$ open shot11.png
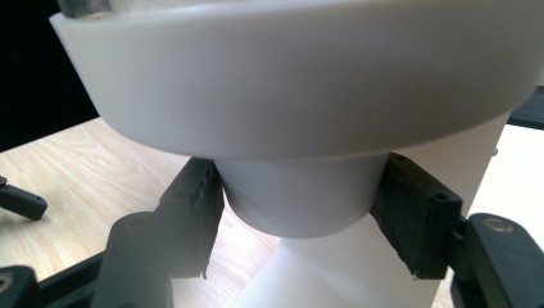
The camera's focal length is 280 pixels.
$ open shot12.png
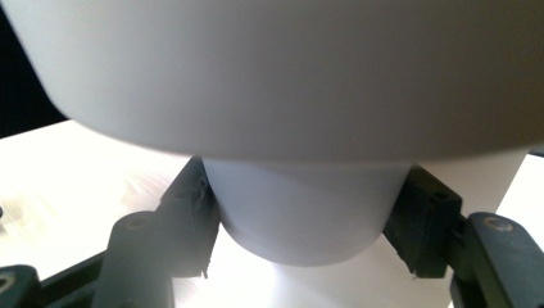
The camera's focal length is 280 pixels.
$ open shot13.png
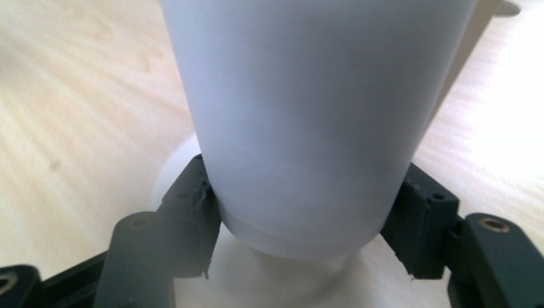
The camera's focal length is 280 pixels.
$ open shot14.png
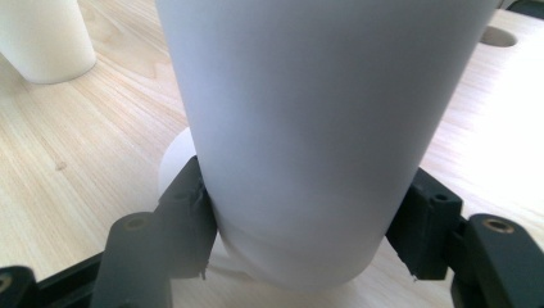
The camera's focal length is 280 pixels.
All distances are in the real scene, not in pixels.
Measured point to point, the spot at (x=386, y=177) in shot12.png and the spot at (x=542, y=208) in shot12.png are 312 mm apart.
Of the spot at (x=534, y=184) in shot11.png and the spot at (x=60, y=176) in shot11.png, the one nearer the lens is the spot at (x=534, y=184) in shot11.png.
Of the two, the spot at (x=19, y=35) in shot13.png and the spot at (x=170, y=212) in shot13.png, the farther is the spot at (x=19, y=35) in shot13.png.
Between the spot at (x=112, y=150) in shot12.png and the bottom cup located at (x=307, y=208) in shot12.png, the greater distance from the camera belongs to the spot at (x=112, y=150) in shot12.png.
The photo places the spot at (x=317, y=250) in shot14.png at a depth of 70 mm.
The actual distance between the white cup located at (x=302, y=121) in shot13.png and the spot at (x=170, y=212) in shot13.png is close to 42 mm.
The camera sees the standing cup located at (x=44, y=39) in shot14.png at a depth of 192 mm.
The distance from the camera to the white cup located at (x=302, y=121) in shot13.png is 47 mm.
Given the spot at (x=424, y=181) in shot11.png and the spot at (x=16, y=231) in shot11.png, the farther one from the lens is the spot at (x=16, y=231) in shot11.png.
